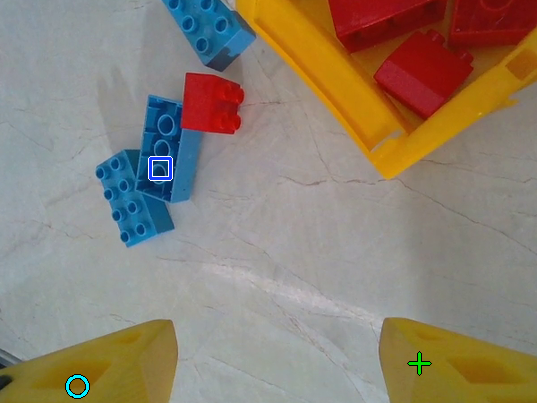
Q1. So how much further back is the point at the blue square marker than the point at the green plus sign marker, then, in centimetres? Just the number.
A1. 16.3

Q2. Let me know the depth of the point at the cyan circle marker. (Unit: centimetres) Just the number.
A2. 7.1

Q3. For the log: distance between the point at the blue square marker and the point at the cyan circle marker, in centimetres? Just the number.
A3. 17.5

